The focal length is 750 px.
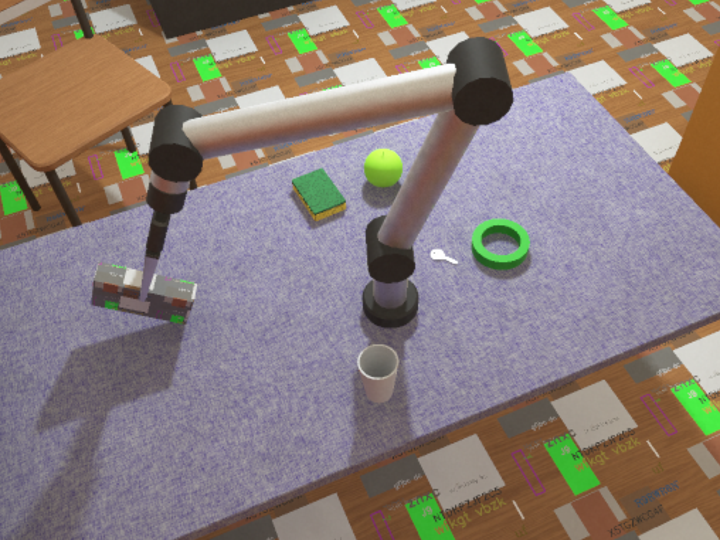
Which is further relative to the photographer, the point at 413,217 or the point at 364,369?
the point at 364,369

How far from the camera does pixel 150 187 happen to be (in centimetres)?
114.8

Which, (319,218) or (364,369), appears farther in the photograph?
(319,218)

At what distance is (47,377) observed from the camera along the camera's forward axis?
130.6 cm

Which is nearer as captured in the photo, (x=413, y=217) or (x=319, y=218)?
(x=413, y=217)

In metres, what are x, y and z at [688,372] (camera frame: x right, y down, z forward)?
(0.895, 0.278, 2.025)

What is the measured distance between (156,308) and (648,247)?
3.026 feet

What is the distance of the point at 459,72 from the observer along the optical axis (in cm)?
95.7

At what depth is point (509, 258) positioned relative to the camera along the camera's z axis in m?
1.400

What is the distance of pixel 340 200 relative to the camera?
1507 millimetres

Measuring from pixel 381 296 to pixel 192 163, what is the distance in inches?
15.92

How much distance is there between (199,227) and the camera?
4.957 ft

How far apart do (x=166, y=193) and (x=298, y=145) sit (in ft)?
5.056

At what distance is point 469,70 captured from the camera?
0.946 meters

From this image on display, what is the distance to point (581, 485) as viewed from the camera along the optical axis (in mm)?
1839

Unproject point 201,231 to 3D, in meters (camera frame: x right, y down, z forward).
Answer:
(-0.315, -0.076, 1.504)

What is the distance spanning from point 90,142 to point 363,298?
106.1 centimetres

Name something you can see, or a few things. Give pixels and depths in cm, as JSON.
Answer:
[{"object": "box", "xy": [126, 294], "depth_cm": 126.8}, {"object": "cup", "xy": [379, 366], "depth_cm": 124.7}, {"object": "sponge", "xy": [319, 194], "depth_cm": 151.9}]
